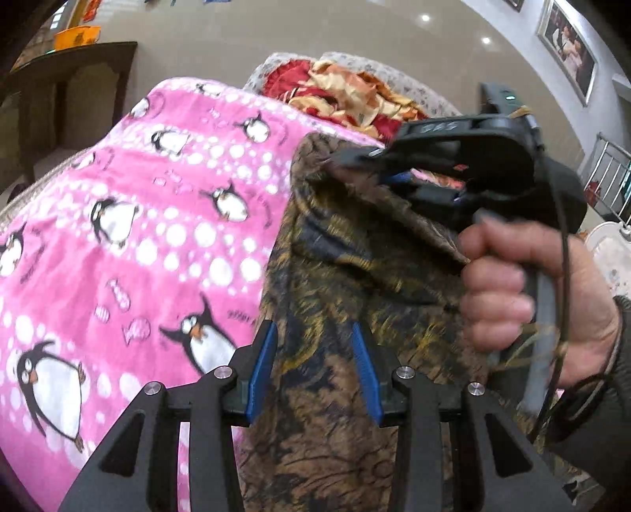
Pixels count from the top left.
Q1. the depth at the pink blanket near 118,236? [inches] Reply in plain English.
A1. The camera is separated from the pink blanket near 118,236 by 5.3 in.

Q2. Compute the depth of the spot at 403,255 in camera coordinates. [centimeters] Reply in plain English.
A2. In this image, the depth of the spot at 403,255 is roughly 22.7 cm.

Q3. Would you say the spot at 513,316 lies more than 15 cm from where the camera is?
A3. No

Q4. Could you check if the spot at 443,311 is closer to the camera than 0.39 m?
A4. Yes

